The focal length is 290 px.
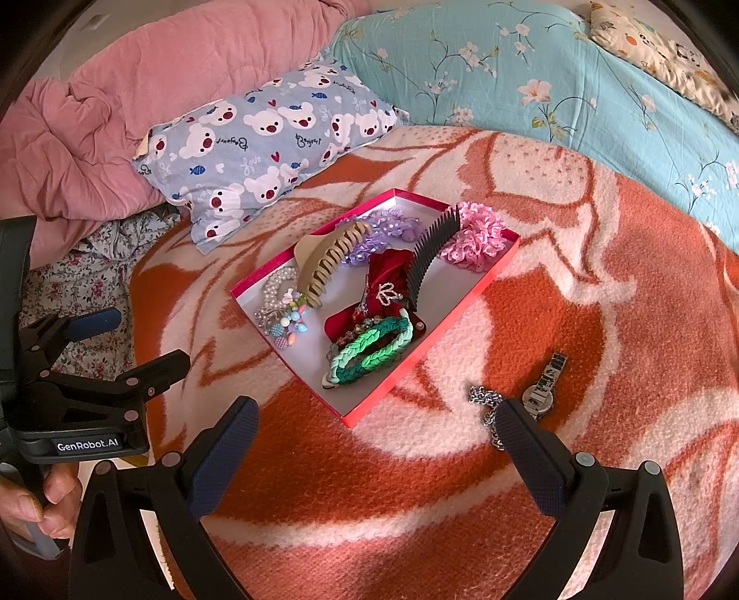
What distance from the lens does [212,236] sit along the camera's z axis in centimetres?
44.1

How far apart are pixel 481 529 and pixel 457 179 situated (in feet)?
1.587

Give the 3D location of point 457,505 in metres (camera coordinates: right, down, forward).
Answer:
(0.060, 0.139, 0.170)

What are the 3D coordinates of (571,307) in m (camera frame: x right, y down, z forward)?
(0.228, -0.010, 0.275)

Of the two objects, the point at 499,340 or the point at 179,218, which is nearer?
the point at 499,340

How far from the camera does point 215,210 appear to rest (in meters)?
0.421

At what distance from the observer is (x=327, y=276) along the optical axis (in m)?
0.304

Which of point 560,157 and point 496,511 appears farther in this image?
point 560,157

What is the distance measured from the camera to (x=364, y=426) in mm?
217

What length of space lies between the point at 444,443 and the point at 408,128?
648 mm

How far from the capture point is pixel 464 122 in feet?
1.590

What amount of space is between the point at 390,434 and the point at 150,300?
0.453 m

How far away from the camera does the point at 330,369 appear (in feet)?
0.817

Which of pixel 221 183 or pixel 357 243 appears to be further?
pixel 221 183

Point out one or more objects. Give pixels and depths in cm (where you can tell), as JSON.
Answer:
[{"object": "green braided bracelet", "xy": [370, 355]}, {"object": "black comb", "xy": [429, 249], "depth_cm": 29.5}, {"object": "silver wristwatch", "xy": [543, 393], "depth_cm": 21.4}, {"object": "pink ruffled scrunchie", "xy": [475, 240], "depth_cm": 29.3}, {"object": "silver chain necklace", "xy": [482, 396]}]

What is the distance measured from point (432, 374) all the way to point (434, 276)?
0.119 meters

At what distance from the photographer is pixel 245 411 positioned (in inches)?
3.57

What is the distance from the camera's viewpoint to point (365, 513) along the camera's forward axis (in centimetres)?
16.8
